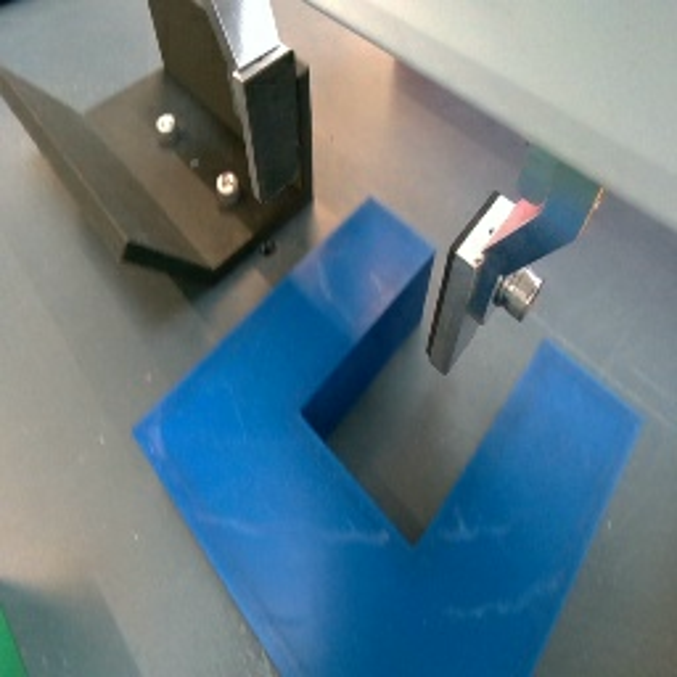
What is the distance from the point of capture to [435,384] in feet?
0.497

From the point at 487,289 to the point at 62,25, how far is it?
0.314 meters

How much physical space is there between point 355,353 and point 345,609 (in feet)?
0.180

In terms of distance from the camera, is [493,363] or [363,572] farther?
[493,363]

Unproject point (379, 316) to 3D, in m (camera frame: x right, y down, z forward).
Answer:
(0.015, -0.005, 0.129)

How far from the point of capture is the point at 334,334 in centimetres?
12.5

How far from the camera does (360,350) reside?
129 millimetres

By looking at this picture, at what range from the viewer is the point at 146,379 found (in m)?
0.153

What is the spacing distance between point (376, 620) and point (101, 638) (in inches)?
3.21

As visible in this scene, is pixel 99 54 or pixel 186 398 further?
pixel 99 54

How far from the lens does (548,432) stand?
111 mm

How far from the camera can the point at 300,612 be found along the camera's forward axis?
0.301ft

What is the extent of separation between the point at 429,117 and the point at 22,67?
248mm

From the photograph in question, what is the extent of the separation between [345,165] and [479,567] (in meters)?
0.156

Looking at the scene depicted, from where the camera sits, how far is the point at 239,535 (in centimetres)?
9.9

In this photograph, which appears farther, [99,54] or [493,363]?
[99,54]

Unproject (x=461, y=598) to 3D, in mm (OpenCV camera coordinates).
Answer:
(30, 44, 93)

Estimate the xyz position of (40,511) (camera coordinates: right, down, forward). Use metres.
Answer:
(-0.094, 0.042, 0.132)

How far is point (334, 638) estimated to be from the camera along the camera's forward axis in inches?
3.52

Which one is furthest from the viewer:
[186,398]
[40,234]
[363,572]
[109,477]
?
[40,234]

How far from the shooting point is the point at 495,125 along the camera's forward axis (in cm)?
22.2

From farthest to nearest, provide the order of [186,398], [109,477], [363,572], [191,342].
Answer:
1. [191,342]
2. [109,477]
3. [186,398]
4. [363,572]

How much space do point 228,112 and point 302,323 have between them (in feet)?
0.390
